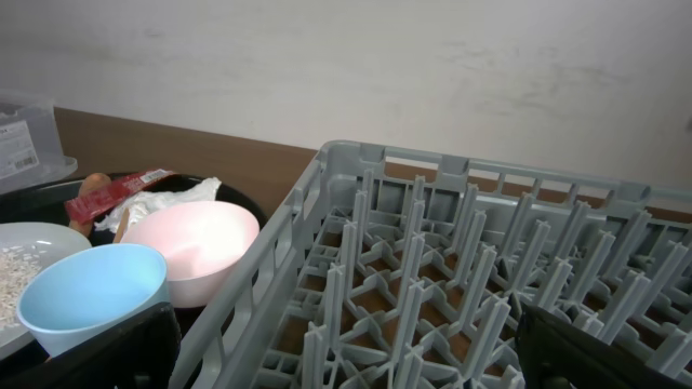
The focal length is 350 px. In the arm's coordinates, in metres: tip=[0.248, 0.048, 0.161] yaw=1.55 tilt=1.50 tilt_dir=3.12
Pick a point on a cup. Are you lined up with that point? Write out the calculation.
Cup: pixel (92, 292)
Where the gripper would land if lowered straight down: below the picture
Error right in the picture ~ -0.164 m
Error up in the picture ~ 0.106 m
Picture right, in the arm's axes = (cos(yaw), sin(yaw)) = (cos(1.55), sin(1.55)) = (0.021, 1.000)
Picture up, in the arm's axes = (-sin(yaw), cos(yaw)) = (-1.000, 0.021)
Move = error right * picture right + error up * picture up = -0.164 * (0.021, 1.000) + 0.106 * (-1.000, 0.021) = (-0.109, -0.162) m
Target = tip + move = (0.248, 0.048) + (-0.109, -0.162) = (0.139, -0.114) m
Length of the move = sqrt((-0.109)**2 + (-0.162)**2) = 0.195 m
Lined up (within 0.02 m)? 0.195 >= 0.02, so no
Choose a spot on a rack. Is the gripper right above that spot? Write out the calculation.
Rack: pixel (433, 271)
Where the gripper would land if lowered straight down: below the picture
Error right in the picture ~ 0.103 m
Error up in the picture ~ 0.216 m
Picture right, in the arm's axes = (cos(yaw), sin(yaw)) = (cos(1.55), sin(1.55)) = (0.021, 1.000)
Picture up, in the arm's axes = (-sin(yaw), cos(yaw)) = (-1.000, 0.021)
Move = error right * picture right + error up * picture up = 0.103 * (0.021, 1.000) + 0.216 * (-1.000, 0.021) = (-0.214, 0.108) m
Target = tip + move = (0.248, 0.048) + (-0.214, 0.108) = (0.034, 0.156) m
Length of the move = sqrt((-0.214)**2 + 0.108**2) = 0.240 m
Lined up (within 0.02 m)? 0.240 >= 0.02, so no
